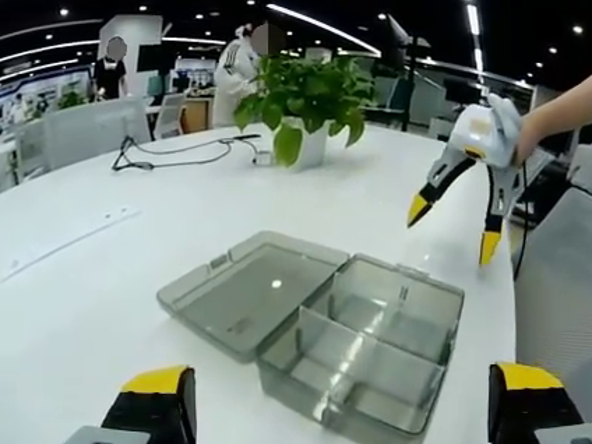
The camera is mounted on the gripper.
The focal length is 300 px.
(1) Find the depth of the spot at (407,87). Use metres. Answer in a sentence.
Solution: The spot at (407,87) has a depth from the camera of 1.932 metres.
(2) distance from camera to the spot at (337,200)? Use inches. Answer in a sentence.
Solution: Relative to the camera, the spot at (337,200) sits at a depth of 21.4 inches.
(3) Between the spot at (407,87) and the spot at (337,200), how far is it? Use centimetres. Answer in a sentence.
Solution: A string stretched from the spot at (337,200) to the spot at (407,87) would measure 184.9 centimetres.
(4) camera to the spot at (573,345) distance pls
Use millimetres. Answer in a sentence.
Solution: Relative to the camera, the spot at (573,345) sits at a depth of 171 millimetres.
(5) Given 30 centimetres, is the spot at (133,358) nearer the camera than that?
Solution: Yes
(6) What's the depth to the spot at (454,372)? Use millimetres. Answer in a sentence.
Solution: Looking through the camera, the spot at (454,372) is about 202 millimetres away.
